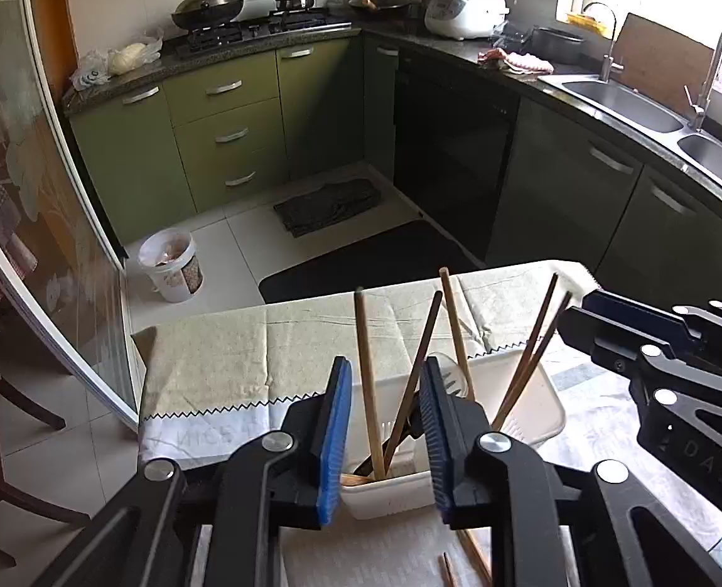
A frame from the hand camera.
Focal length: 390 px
* **the surface at (194, 383) range from camera (meters):** 0.40
* **camera proximity the surface at (422, 248) vs the surface at (647, 189):** surface at (647, 189)
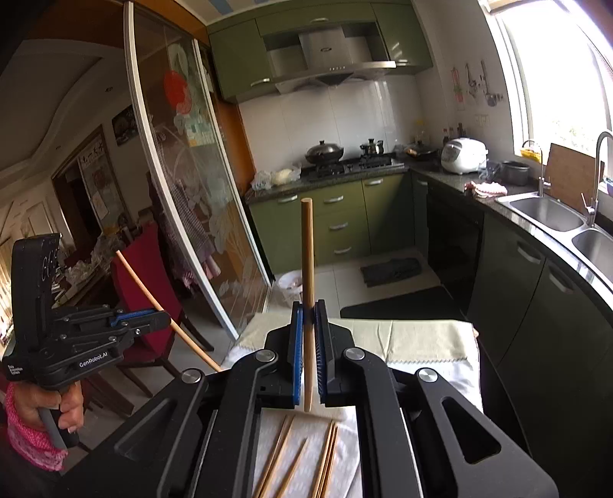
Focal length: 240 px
* **the surface at (400, 117) range from camera (meters):** 1.87
* **camera proximity the surface at (236, 310) vs the surface at (421, 217):** surface at (236, 310)
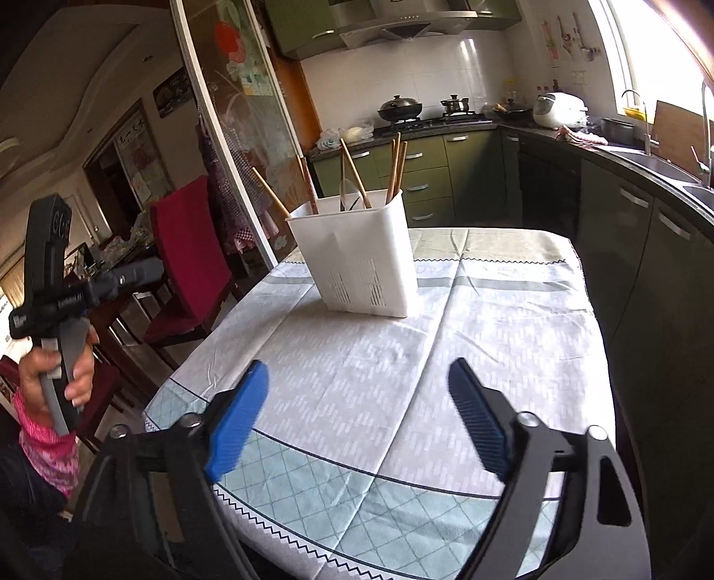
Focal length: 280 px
* **the surface at (554, 327) range from camera (meters):** 0.27
* **camera proximity the surface at (245, 478) vs the surface at (446, 163):** surface at (245, 478)
